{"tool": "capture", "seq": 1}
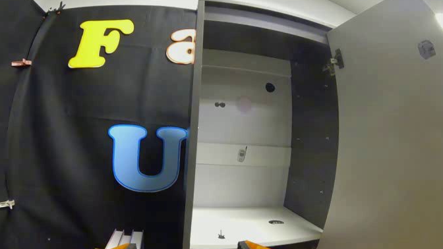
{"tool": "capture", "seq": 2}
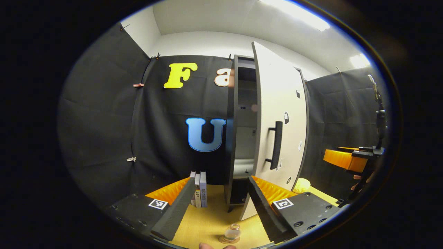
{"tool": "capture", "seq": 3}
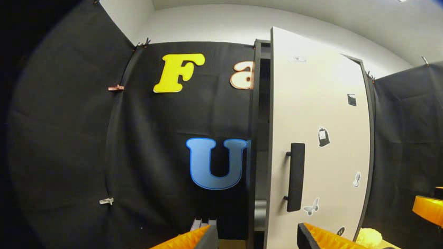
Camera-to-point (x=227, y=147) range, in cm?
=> 84.5 centimeters
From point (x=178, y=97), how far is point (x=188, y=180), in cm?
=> 50.5 centimeters
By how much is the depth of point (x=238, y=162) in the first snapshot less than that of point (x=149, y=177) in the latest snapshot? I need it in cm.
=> 15.0 centimeters
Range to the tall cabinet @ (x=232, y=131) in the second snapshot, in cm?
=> 42.6 centimeters
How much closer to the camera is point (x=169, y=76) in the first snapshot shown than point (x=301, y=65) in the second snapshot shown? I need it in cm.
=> 16.1 centimeters
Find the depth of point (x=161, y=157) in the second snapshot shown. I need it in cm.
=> 80.5 centimeters
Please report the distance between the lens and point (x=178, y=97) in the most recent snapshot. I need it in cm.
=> 91.7 centimeters
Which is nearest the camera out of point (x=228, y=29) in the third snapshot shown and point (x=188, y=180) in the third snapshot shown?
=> point (x=188, y=180) in the third snapshot shown
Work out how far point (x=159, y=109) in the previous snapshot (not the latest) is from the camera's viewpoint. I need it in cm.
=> 80.2 centimeters
